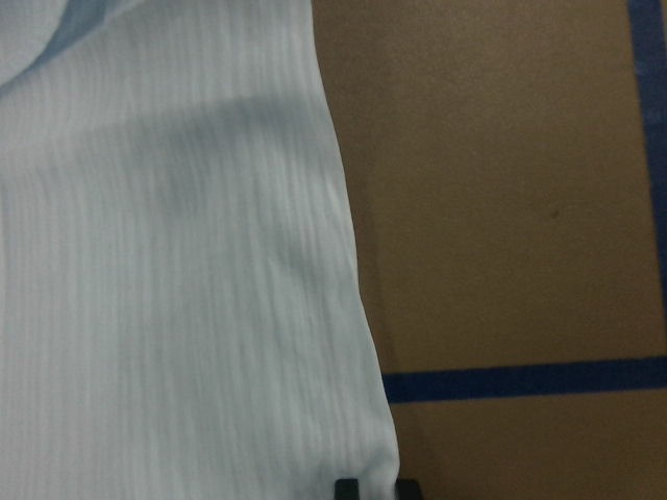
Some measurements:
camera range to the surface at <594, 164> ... 6.0 in
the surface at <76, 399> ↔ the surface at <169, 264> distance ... 2.3 in
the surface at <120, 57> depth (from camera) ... 6.7 in
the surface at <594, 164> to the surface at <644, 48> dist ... 1.6 in
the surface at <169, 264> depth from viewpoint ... 6.5 in
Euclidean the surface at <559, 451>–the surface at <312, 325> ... 3.4 in
